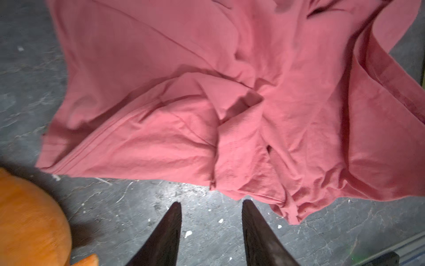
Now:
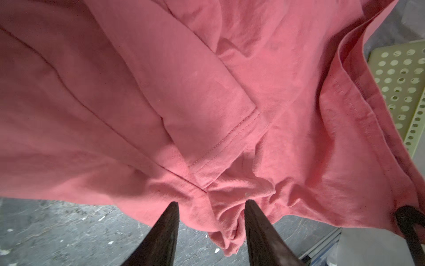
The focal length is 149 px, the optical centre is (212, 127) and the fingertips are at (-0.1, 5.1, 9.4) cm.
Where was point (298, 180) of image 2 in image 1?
[344, 165]
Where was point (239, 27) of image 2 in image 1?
[267, 68]
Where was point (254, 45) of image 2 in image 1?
[279, 77]
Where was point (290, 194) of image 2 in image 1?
[339, 178]
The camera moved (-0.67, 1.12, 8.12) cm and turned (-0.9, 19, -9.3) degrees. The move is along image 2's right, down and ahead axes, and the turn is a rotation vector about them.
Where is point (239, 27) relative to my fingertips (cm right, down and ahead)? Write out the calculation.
Same point in image 1: (267, 68)
Lens distortion: small
With the camera's turn undone = (267, 68) rotated by (0.9, -19, 9.3) degrees = (224, 75)
Disparity in y = 75 − 27 = 48 px
Pixels from centre = 75 − 127 = -52 px
Depth = (focal length × move down − pixels from centre × move ahead) / disparity = (149 × 1.12 − (-52) × 8.12) / 48 = (166.88 − (-422.24)) / 48 = 589.12 / 48 = 12.3 cm
Right of the camera ≈ 2.2 cm
Down from the camera ≈ -7.7 cm
From the fingertips = (right, down, depth) − fingertips = (2.2, -7.7, 12.3) − (-0.1, 5.1, 9.4) = (2.3, -12.8, 2.9) cm
Between the fingers? no
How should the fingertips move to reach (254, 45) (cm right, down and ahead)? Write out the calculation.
Same point in image 1: (279, 77)
Lens distortion: small
With the camera's turn undone = (279, 77) rotated by (0.9, -19, 9.3) degrees = (232, 86)
Disparity in y = 86 − 45 = 41 px
Pixels from centre = 86 − 127 = -41 px
Depth = (focal length × move down − pixels from centre × move ahead) / disparity = (149 × 1.12 − (-41) × 8.12) / 41 = (166.88 − (-332.92)) / 41 = 499.8 / 41 = 12.2 cm
Right of the camera ≈ 3.5 cm
Down from the camera ≈ -6.3 cm
From the fingertips = (right, down, depth) − fingertips = (3.5, -6.3, 12.2) − (-0.1, 5.1, 9.4) = (3.6, -11.4, 2.8) cm
Between the fingers? no
